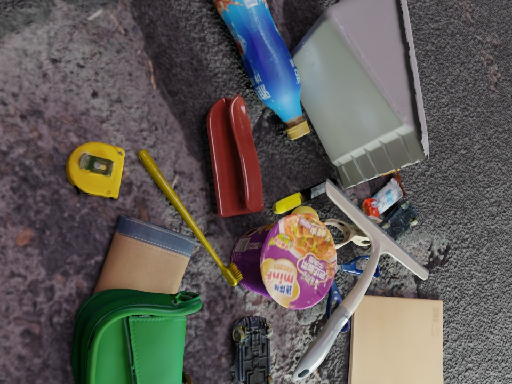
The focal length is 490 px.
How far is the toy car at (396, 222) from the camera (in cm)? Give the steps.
Edge pixels: (414, 206), (387, 233)
Physical size parallel to the image plane ≈ 6.1 cm
Size in pixels = √((414 − 387)² + (233 − 206)²) = 38 px
Depth = focal length × physical size / size in pixels = 490 × 6.1 / 38 = 78.7 cm
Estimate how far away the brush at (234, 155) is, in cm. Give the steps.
Edge pixels: (226, 97), (241, 215)
Physical size parallel to the image plane ≈ 14.5 cm
Size in pixels = √((241 − 226)² + (215 − 97)²) = 119 px
Depth = focal length × physical size / size in pixels = 490 × 14.5 / 119 = 59.7 cm
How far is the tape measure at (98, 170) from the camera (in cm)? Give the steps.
Edge pixels: (65, 169), (123, 169)
Physical size parallel to the image plane ≈ 6.1 cm
Size in pixels = 123 − 65 = 58 px
Depth = focal length × physical size / size in pixels = 490 × 6.1 / 58 = 51.5 cm
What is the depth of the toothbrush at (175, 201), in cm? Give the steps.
Edge pixels: (141, 150), (238, 283)
Physical size parallel to the image plane ≈ 19.1 cm
Size in pixels = √((238 − 141)² + (283 − 150)²) = 165 px
Depth = focal length × physical size / size in pixels = 490 × 19.1 / 165 = 56.7 cm
